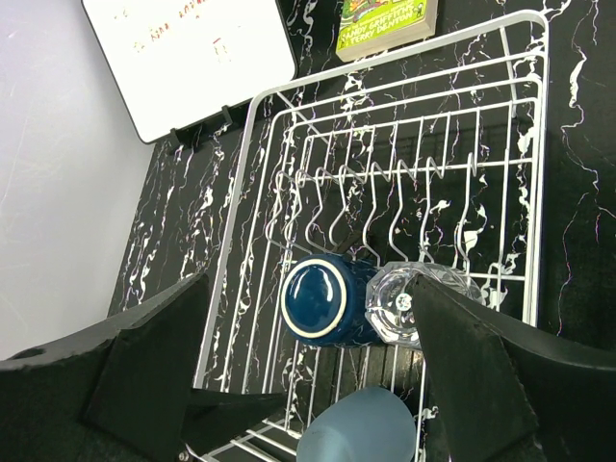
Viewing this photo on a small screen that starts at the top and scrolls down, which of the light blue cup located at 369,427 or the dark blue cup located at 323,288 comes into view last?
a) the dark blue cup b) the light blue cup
b

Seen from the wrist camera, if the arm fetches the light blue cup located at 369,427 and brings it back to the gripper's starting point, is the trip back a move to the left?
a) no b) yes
b

